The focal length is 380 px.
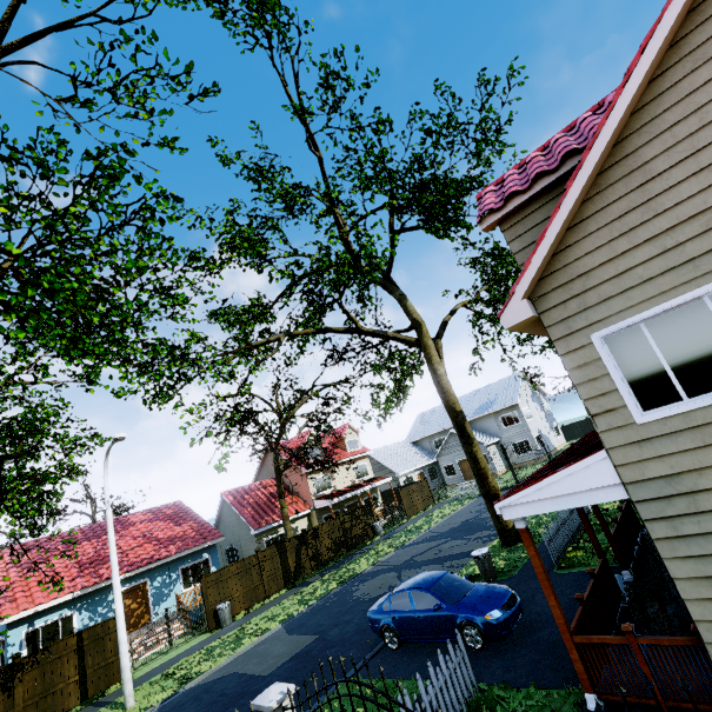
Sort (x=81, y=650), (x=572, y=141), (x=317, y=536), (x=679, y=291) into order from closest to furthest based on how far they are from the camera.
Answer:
(x=679, y=291)
(x=572, y=141)
(x=81, y=650)
(x=317, y=536)

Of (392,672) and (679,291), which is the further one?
(392,672)

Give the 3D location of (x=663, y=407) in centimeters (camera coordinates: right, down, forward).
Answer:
(419, 70, 504)

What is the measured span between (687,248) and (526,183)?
2780 millimetres

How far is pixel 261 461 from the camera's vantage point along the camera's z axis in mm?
35069

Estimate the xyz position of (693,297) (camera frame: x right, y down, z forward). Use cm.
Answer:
(443, -78, 483)

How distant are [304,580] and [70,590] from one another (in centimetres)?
1169

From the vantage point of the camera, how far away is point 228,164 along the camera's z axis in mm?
19532

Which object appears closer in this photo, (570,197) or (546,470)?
(570,197)

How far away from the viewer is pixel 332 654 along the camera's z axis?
39.3ft

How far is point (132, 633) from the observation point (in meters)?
20.0

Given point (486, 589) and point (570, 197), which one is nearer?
point (570, 197)

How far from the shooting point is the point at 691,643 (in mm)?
4953

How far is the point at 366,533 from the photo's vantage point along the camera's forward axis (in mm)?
27987

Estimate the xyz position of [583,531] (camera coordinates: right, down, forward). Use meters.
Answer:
(8.76, 6.73, 14.40)

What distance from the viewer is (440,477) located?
147 ft

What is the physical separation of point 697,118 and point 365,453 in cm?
3418

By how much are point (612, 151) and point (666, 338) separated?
112 inches

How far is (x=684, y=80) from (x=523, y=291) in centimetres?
333

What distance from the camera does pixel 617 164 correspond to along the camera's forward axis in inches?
212

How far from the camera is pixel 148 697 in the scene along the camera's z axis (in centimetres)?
1344

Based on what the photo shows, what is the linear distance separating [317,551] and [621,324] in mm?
24115

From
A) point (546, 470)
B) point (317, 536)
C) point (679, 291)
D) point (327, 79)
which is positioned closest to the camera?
point (679, 291)
